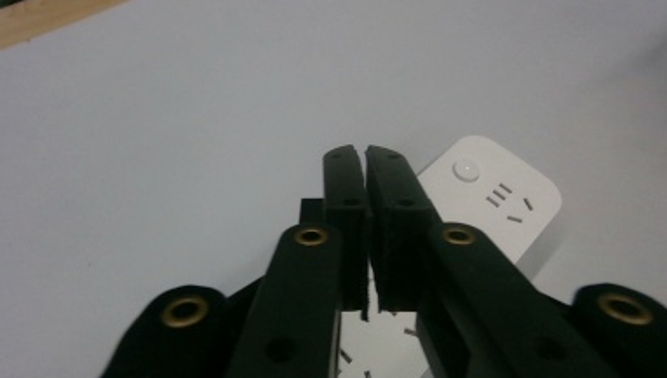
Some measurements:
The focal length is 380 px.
Operator: Can you see whether the spot at pixel 610,117 or the power strip at pixel 497,190 is farther from the camera?
Robot: The spot at pixel 610,117 is further.
Operator: How far is the spot at pixel 270,122 from me, looking through this camera?
Robot: Its depth is about 10.9 in.
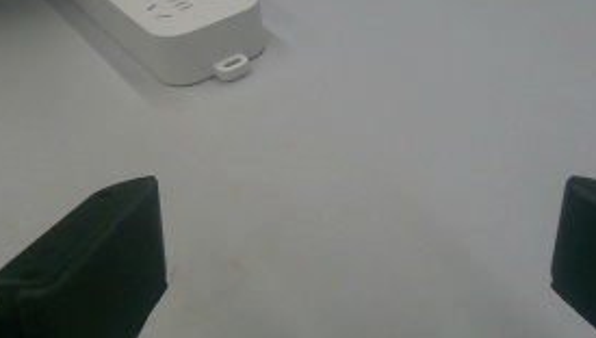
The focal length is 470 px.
Operator: Can you see whether the spot at pixel 226,265 or the strip at pixel 154,1 is farther from the camera?
Robot: The strip at pixel 154,1 is further.
Operator: How far is the spot at pixel 1,226 from me, looking through this camera?
Robot: Its depth is about 7.6 in.
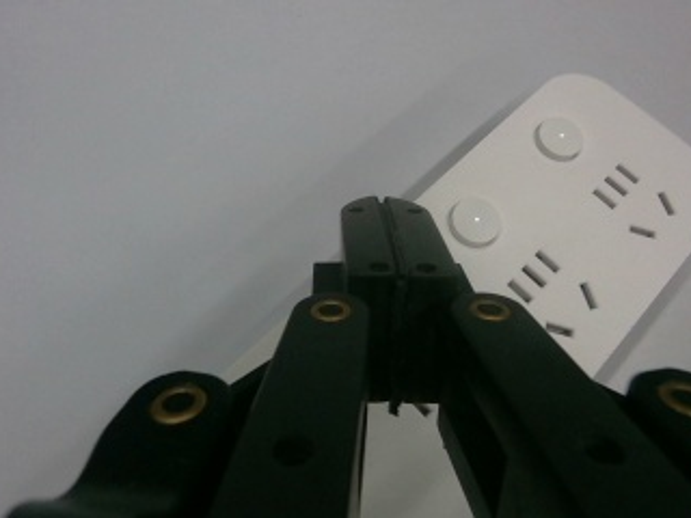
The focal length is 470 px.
Operator: Can you see whether the spot at pixel 631,48 or the spot at pixel 631,320 is farther from the camera?
Robot: The spot at pixel 631,48 is further.
Operator: How far is the spot at pixel 221,413 from me, looking through this camera?
Robot: Its depth is about 2.4 in.
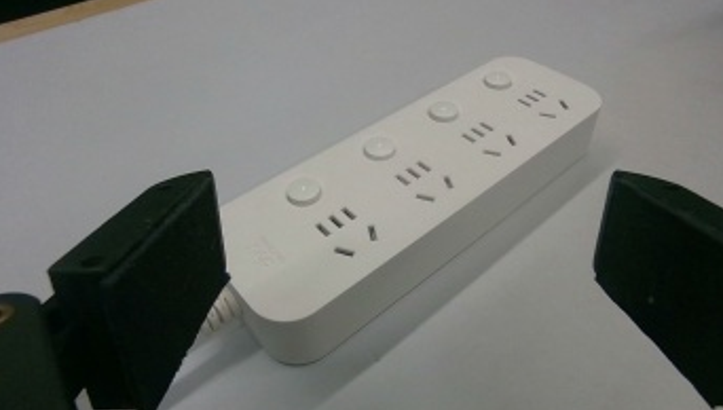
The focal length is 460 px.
Operator: Can you see whether the spot at pixel 580,396 or the strip at pixel 406,201 is farther from the camera?
Robot: The strip at pixel 406,201 is further.
Operator: How far is the spot at pixel 466,168 from me, looking through this camera?
Robot: Its depth is about 7.9 in.
